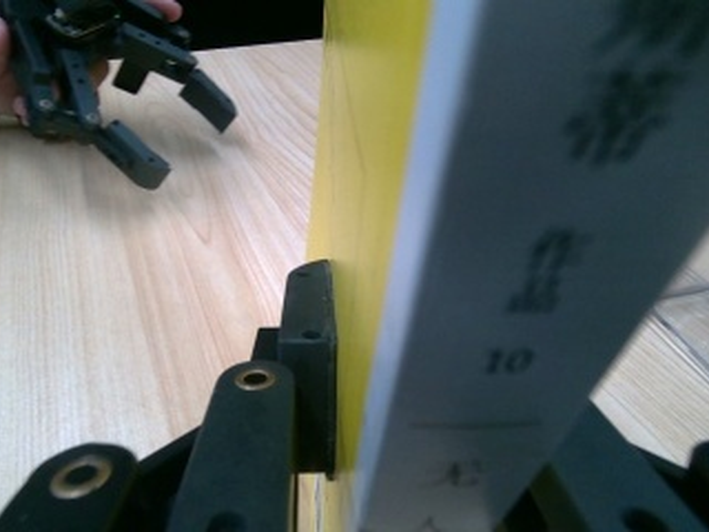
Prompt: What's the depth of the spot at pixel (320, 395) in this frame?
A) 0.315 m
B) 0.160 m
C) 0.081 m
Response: C)

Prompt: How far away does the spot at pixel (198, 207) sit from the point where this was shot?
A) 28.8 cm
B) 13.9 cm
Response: A)

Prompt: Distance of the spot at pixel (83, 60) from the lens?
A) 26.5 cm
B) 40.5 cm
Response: A)

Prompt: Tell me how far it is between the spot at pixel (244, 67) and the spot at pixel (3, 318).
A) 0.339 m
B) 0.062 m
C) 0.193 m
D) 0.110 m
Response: A)

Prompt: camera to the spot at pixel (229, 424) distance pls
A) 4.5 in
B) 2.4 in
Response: B)

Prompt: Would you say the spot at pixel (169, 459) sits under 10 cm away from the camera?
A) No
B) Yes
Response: B)

